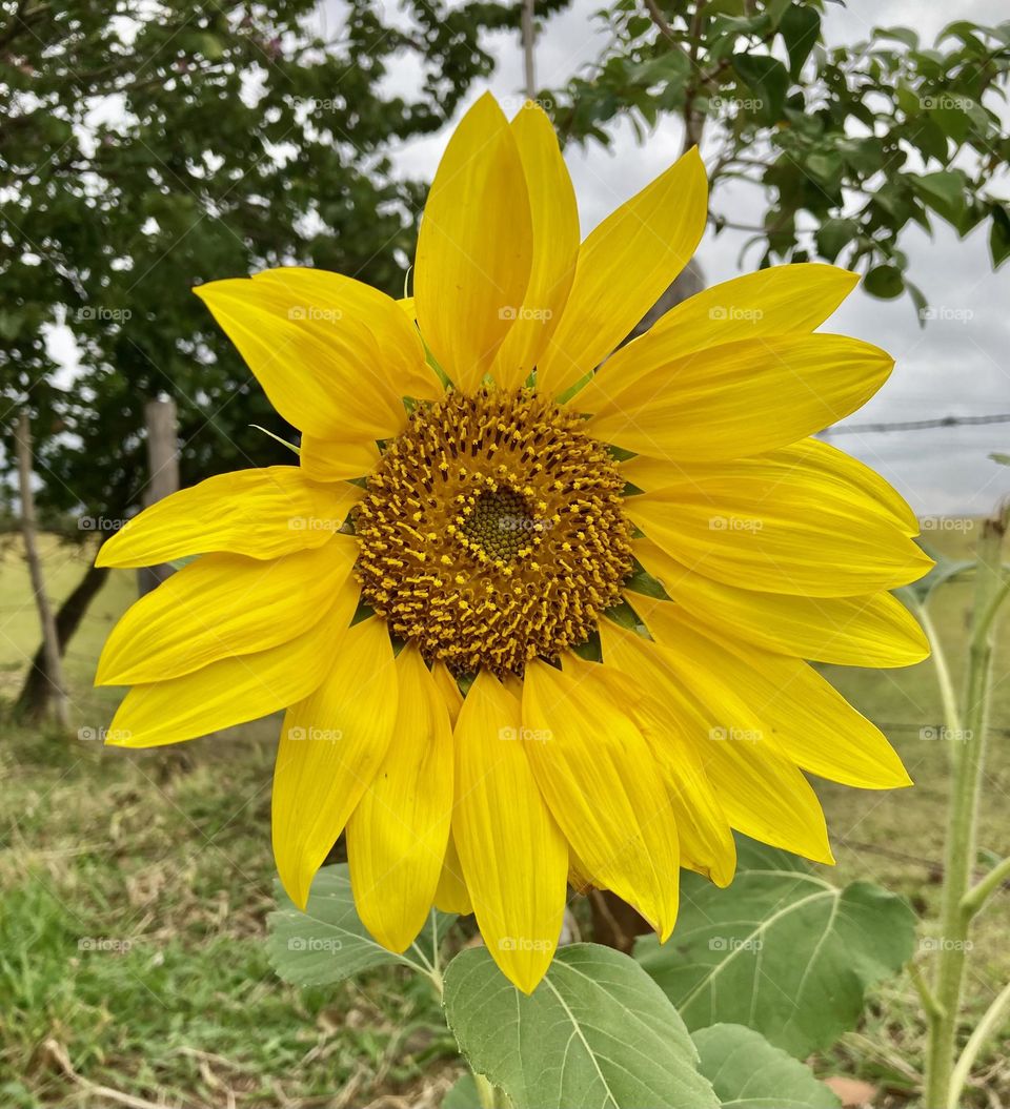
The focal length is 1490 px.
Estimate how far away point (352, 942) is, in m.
0.362
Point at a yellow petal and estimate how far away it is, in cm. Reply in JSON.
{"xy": [506, 836], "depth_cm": 30.1}
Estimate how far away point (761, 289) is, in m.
0.302
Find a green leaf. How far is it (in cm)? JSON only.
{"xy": [780, 950], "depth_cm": 44.5}
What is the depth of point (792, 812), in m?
0.311
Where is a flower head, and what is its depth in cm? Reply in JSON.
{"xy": [530, 562], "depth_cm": 33.6}
